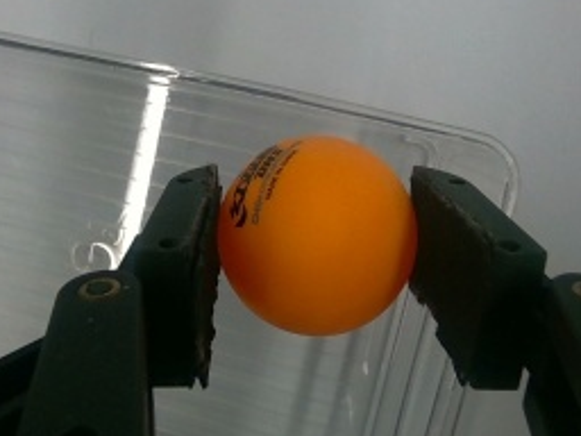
**How wide is the orange ball where the fingers would close on it?**
3.3 centimeters.

**Compute the depth of the orange ball in camera coordinates.**
7.6 centimeters.

